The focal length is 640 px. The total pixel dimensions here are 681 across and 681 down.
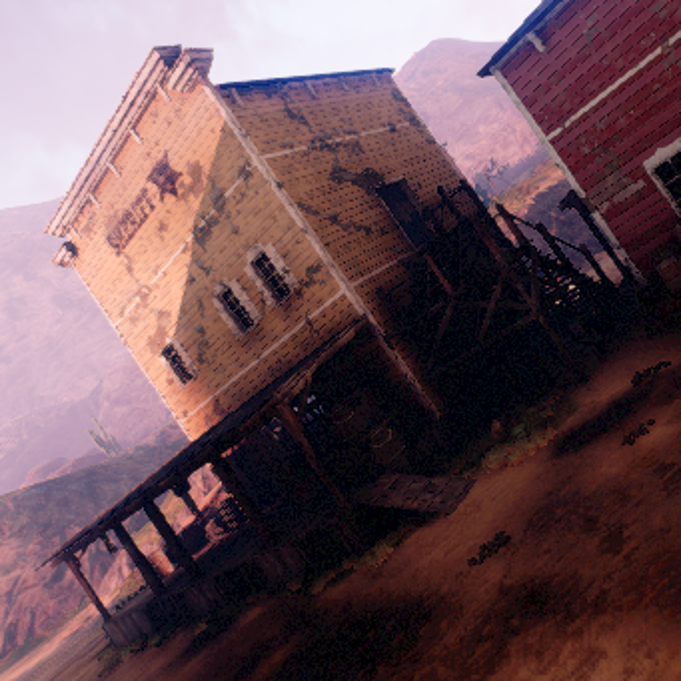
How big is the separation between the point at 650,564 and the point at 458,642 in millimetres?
2623

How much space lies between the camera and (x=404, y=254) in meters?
18.2

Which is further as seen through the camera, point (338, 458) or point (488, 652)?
point (338, 458)

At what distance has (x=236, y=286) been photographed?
18854 millimetres

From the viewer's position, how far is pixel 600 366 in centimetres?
1429

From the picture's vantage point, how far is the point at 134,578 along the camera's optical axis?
37.0m

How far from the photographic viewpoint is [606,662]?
5.68m

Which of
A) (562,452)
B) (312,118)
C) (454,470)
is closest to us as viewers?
(562,452)

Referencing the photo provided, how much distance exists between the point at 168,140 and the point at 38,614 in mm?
40814

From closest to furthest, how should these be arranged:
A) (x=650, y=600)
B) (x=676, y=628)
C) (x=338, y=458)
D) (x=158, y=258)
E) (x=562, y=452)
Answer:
1. (x=676, y=628)
2. (x=650, y=600)
3. (x=562, y=452)
4. (x=338, y=458)
5. (x=158, y=258)

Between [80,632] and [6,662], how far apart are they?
46.6 feet

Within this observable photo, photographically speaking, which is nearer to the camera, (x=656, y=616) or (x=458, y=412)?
(x=656, y=616)

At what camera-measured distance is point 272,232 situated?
17.2 meters

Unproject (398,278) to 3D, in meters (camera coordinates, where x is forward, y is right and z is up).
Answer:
(17.64, 1.65, 1.77)

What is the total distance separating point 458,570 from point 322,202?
1050 cm

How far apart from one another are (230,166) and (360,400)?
711 centimetres

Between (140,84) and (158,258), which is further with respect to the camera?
(158,258)

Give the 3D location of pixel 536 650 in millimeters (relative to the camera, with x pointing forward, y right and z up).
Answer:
(6627, 2023, -3126)

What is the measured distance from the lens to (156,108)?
711 inches

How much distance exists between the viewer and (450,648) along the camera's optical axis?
7934 millimetres

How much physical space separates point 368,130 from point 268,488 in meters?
12.5

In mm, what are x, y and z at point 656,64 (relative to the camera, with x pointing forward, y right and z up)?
(11485, 6284, 5529)

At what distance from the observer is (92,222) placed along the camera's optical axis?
2203 centimetres
